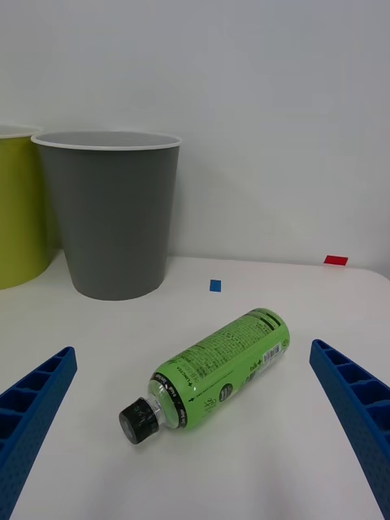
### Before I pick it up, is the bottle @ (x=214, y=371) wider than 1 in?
yes

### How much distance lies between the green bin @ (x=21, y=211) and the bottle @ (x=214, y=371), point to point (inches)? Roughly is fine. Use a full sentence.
Measured in 3D, the distance from the green bin @ (x=21, y=211) to the bottle @ (x=214, y=371) is 15 in.

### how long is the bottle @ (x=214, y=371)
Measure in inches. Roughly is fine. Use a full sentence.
A ruler laid along the bottle @ (x=214, y=371) would read about 8 in.

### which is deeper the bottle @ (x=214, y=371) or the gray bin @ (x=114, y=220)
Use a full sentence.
Seen from the camera, of the bottle @ (x=214, y=371) and the gray bin @ (x=114, y=220) the further one is the gray bin.

